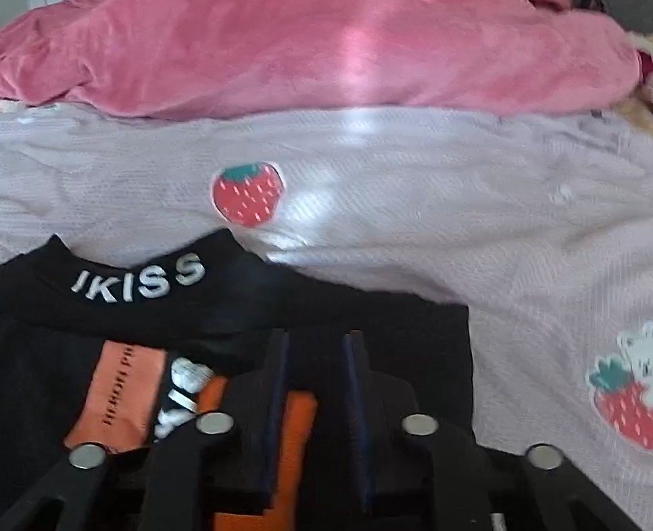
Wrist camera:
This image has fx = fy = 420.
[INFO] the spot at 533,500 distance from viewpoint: 0.05m
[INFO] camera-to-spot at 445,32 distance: 0.38m
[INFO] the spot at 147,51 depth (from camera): 0.40m
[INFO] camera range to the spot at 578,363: 0.21m
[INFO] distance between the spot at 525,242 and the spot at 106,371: 0.28m
